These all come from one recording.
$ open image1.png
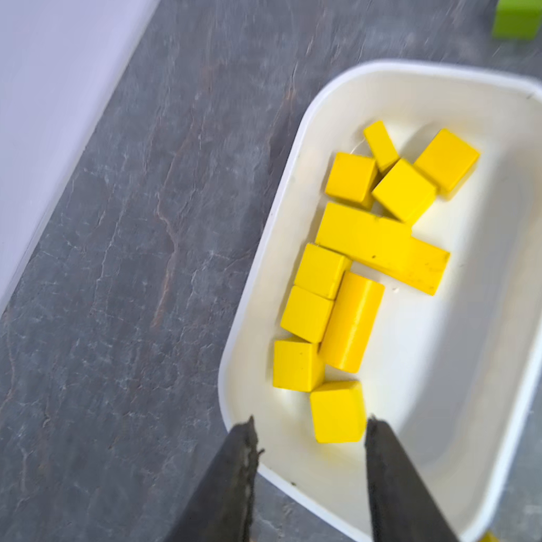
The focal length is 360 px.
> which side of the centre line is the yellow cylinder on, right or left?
right
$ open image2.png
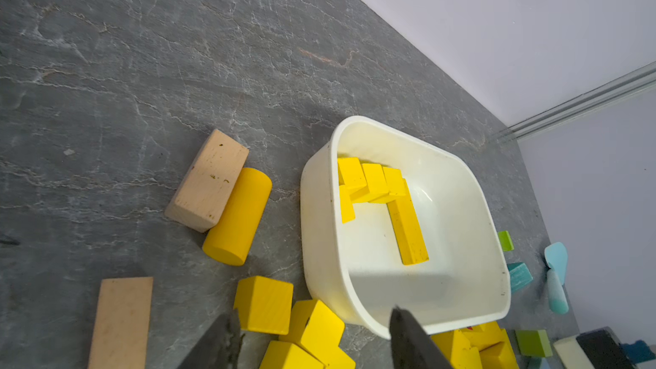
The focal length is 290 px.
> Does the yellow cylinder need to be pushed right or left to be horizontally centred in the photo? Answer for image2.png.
right
